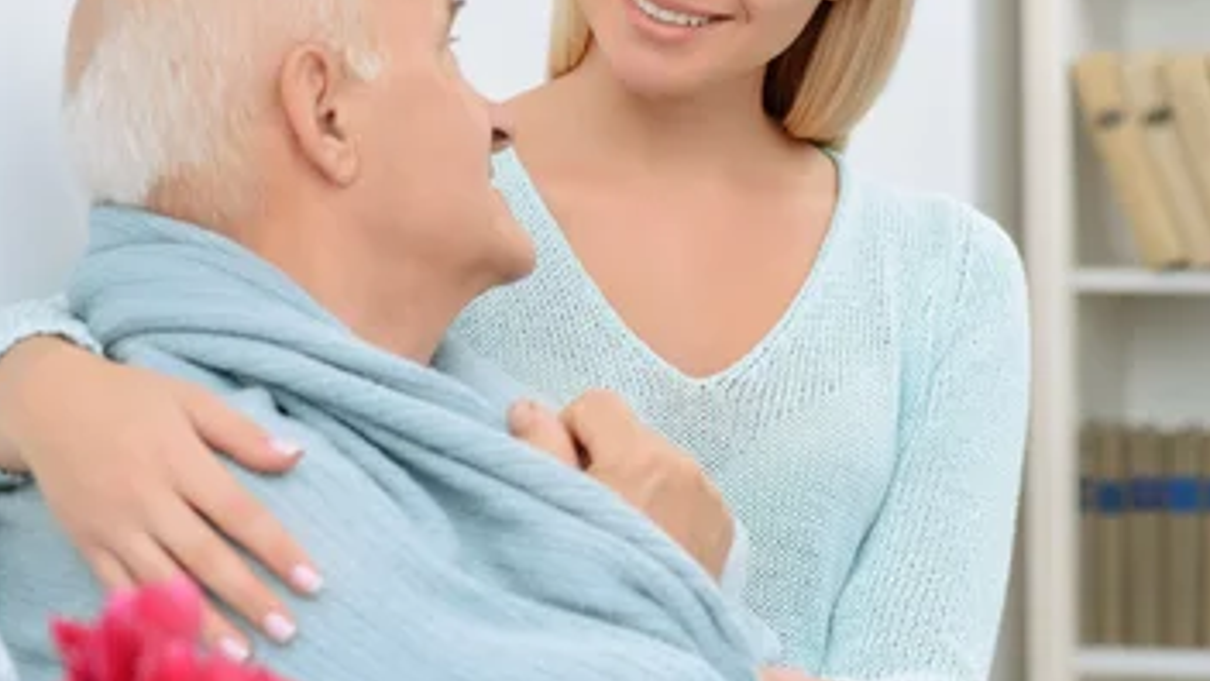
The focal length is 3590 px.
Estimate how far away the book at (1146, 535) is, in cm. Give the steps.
Opposite edges: (1144, 426), (1143, 646)
Real size ~ 26.1 cm
Apparent size = sqrt((1144 - 1143)**2 + (646 - 426)**2) = 220 px
Depth = focal length * real size / apparent size = 3590 * 26.1 / 220 = 425.9 cm
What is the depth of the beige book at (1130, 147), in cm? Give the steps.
Opposite edges: (1090, 53), (1163, 269)
Real size ~ 26.5 cm
Apparent size = sqrt((1163 - 1090)**2 + (269 - 53)**2) = 228 px
Depth = focal length * real size / apparent size = 3590 * 26.5 / 228 = 417.3 cm
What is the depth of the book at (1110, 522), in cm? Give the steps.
Opposite edges: (1107, 425), (1110, 644)
Real size ~ 26.0 cm
Apparent size = sqrt((1110 - 1107)**2 + (644 - 425)**2) = 219 px
Depth = focal length * real size / apparent size = 3590 * 26.0 / 219 = 426.2 cm
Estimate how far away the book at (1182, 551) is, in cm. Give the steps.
Opposite edges: (1182, 428), (1182, 648)
Real size ~ 25.9 cm
Apparent size = 648 - 428 = 220 px
Depth = focal length * real size / apparent size = 3590 * 25.9 / 220 = 422.6 cm
